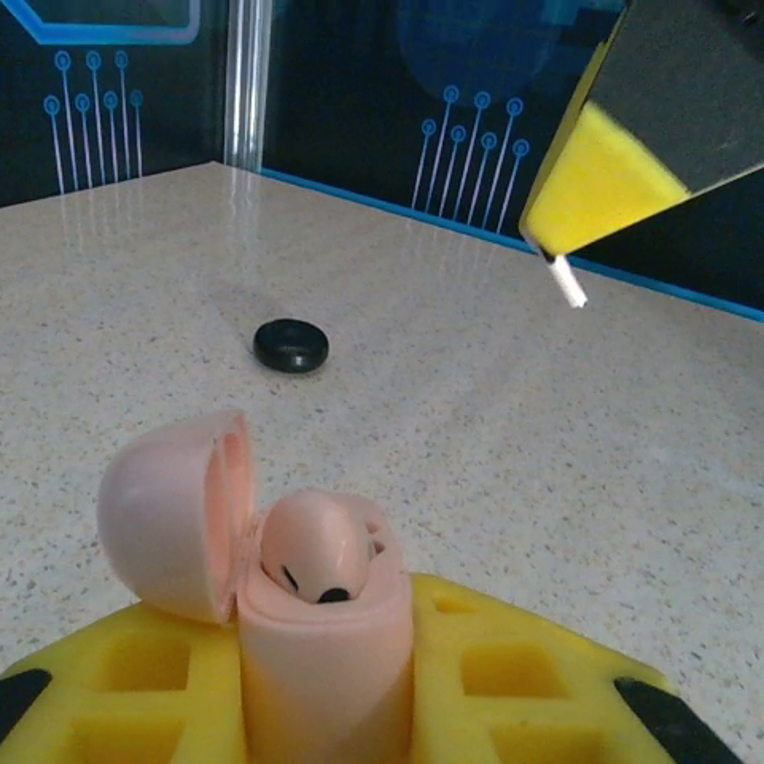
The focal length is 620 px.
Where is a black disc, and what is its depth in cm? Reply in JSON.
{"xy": [292, 344], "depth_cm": 38.9}
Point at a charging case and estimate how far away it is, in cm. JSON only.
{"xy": [322, 637], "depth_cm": 6.2}
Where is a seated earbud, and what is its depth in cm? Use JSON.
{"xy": [314, 549], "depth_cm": 6.8}
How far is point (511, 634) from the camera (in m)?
0.069
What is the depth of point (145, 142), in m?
0.717
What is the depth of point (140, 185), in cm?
69.5
